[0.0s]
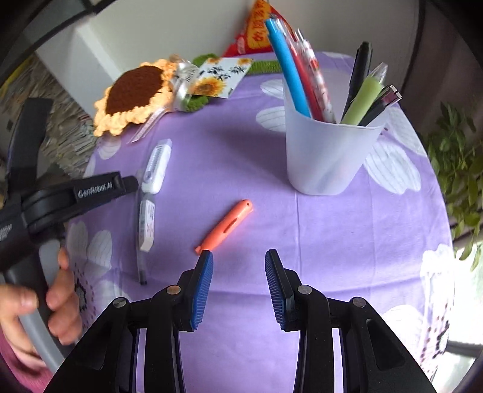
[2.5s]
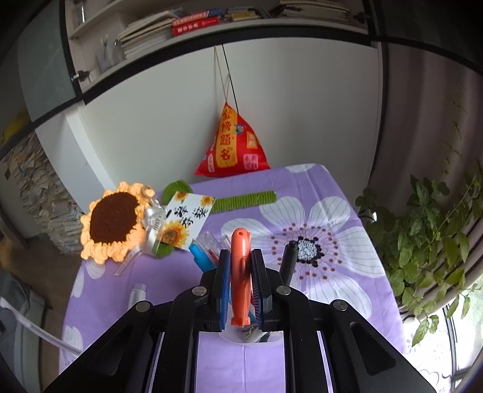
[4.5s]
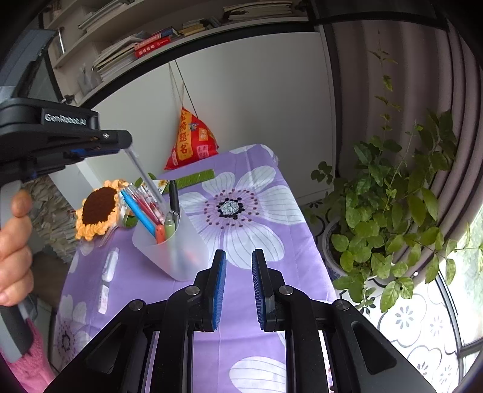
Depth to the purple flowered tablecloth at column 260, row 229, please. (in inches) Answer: 10.9
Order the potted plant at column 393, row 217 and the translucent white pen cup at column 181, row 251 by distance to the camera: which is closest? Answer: translucent white pen cup
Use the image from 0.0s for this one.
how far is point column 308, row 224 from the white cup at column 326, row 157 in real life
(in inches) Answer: 2.7
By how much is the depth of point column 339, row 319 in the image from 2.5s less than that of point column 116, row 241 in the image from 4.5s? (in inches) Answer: 11.5
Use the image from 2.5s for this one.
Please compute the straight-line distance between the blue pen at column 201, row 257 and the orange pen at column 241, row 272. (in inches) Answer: 1.2
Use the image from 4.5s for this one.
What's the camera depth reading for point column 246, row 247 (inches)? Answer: 10.3
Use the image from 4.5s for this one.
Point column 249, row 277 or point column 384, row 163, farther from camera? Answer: point column 384, row 163
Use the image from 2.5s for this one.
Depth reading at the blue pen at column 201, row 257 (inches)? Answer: 5.0
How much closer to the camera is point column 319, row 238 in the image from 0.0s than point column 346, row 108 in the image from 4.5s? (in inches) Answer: 18.2
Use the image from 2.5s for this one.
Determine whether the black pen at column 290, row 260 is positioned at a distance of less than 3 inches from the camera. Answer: No.
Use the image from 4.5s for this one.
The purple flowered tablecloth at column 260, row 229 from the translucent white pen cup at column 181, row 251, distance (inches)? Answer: 4.9
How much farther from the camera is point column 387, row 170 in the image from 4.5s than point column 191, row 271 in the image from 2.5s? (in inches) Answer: 2.1
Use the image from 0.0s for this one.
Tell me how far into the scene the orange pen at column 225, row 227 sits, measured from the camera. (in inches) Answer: 6.5
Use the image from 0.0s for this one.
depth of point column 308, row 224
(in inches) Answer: 6.2
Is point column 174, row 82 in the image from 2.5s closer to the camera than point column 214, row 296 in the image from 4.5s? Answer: No.
